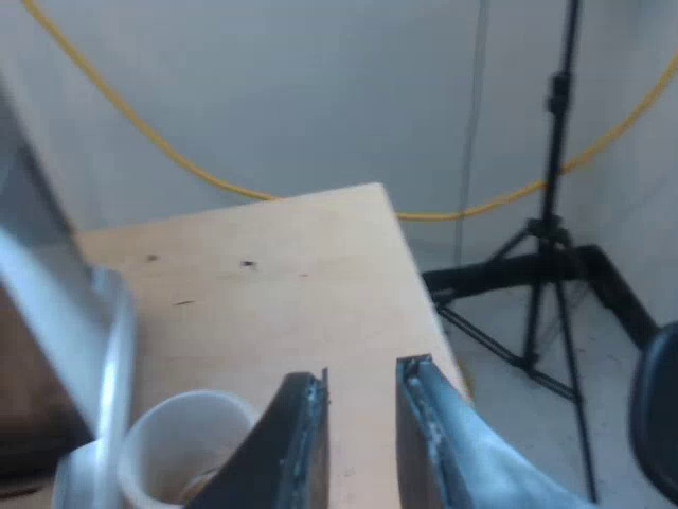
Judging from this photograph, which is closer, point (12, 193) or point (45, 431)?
point (12, 193)

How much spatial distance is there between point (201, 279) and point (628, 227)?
1032 mm

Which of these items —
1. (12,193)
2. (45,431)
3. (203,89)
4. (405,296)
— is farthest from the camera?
(203,89)

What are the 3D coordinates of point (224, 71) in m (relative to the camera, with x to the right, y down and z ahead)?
(-0.207, -0.323, 1.080)

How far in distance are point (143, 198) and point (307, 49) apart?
0.415 meters

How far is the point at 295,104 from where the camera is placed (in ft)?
3.743

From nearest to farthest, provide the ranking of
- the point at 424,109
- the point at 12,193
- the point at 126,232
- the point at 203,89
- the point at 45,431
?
the point at 12,193, the point at 45,431, the point at 126,232, the point at 203,89, the point at 424,109

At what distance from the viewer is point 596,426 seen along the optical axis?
1256 millimetres

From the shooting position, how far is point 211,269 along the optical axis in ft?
2.068

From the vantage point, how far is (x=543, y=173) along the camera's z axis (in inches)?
52.73

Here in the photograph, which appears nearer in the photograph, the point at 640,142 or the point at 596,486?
the point at 596,486

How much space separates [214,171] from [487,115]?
1.718 ft

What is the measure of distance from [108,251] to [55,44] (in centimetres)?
51.9

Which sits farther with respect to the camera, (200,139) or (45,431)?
(200,139)

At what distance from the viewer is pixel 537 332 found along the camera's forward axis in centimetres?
139.7

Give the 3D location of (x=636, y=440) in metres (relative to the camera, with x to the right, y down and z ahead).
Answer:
(0.258, 0.156, 0.586)

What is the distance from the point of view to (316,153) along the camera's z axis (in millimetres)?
1216

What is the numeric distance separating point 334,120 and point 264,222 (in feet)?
1.795

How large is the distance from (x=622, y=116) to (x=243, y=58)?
2.382 ft

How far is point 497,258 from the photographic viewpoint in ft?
3.925

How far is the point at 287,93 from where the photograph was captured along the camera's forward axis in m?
1.126

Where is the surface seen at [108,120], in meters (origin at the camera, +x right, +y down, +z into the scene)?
(-0.405, -0.246, 1.100)

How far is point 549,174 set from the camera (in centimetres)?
106.0
